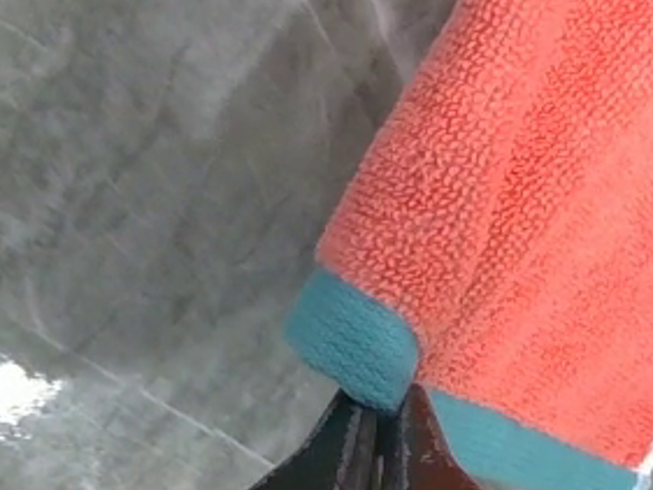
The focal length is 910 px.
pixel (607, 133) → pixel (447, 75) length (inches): 1.5
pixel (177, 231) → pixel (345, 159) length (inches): 1.3
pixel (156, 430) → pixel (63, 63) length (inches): 2.8
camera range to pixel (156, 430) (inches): 7.0
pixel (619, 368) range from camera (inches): 7.2
